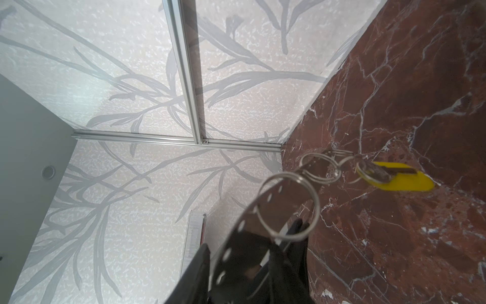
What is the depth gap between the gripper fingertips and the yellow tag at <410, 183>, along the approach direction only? That'd be 0.131 meters.
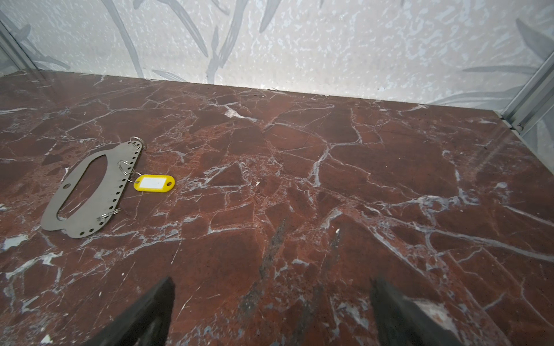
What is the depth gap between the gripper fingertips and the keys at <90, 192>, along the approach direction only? That'd be 0.144 meters.
